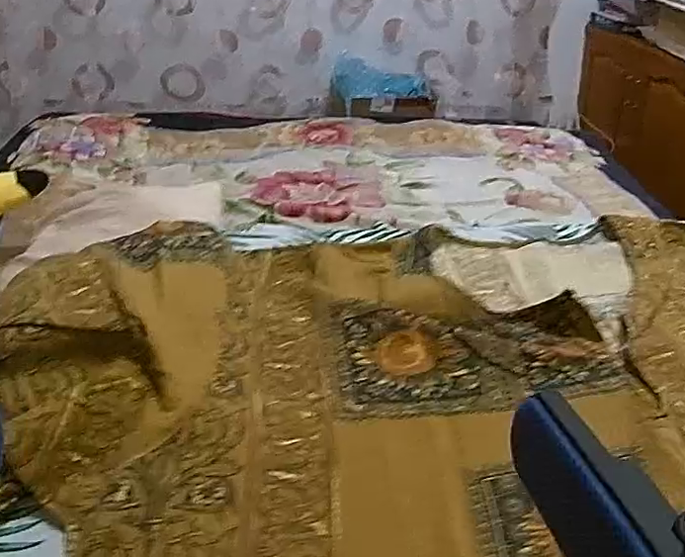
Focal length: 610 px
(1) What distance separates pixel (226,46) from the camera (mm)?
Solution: 1986 mm.
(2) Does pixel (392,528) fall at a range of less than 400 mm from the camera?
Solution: Yep.
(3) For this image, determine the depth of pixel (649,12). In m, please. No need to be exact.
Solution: 1.77 m.
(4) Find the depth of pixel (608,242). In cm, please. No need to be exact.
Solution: 48 cm.
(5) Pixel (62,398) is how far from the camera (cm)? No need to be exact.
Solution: 25 cm.
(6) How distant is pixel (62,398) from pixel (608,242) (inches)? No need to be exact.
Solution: 17 in.
